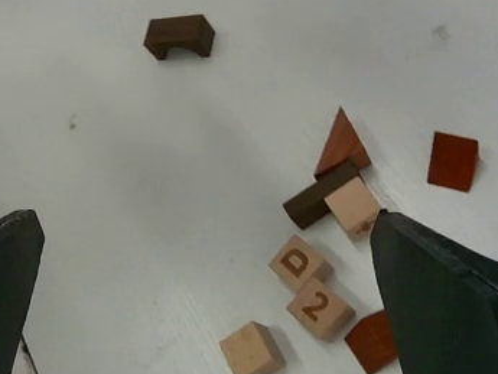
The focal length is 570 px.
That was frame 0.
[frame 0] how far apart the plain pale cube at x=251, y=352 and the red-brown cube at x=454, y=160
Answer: Approx. 8 inches
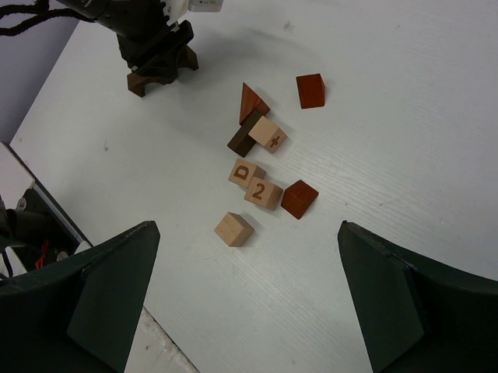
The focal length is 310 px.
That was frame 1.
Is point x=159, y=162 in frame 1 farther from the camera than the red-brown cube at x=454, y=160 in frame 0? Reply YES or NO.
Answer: YES
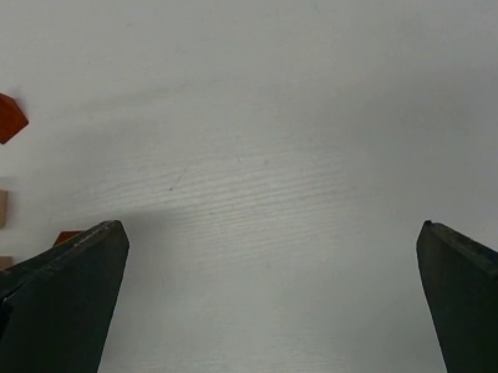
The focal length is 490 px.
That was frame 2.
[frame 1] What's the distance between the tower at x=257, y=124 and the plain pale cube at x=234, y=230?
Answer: Approx. 5 inches
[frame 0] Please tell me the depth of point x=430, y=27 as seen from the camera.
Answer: Approx. 18 inches
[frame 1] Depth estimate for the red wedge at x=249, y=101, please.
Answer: Approx. 15 inches
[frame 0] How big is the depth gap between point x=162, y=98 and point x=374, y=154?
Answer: Approx. 4 inches
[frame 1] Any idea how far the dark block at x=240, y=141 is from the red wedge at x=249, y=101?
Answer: Approx. 2 inches
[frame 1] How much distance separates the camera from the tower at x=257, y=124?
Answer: Approx. 15 inches
